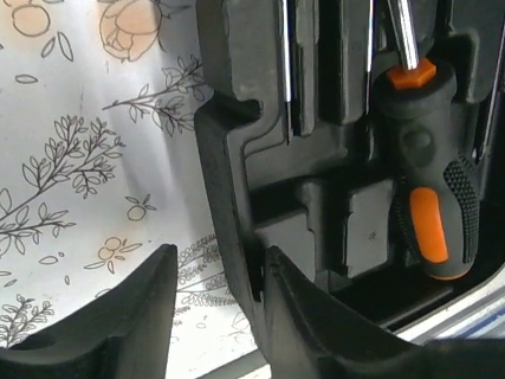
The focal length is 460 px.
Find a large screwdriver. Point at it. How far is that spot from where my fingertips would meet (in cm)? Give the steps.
Where the fingertips would meet: at (216, 255), depth ≈ 14.9 cm
Large screwdriver: at (436, 204), depth ≈ 16.2 cm
Ahead = object depth − fingertip depth = 16.2 − 14.9 = 1.3 cm
Right of the fingertips ≈ 7.8 cm
Down from the fingertips ≈ -1.6 cm
Distance = √(ahead² + right² + down²) = √(1.3² + 7.8² + (-1.6)²) = 8.1 cm
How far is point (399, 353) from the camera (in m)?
0.069
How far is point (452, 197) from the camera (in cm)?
16.2
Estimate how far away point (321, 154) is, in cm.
16.3
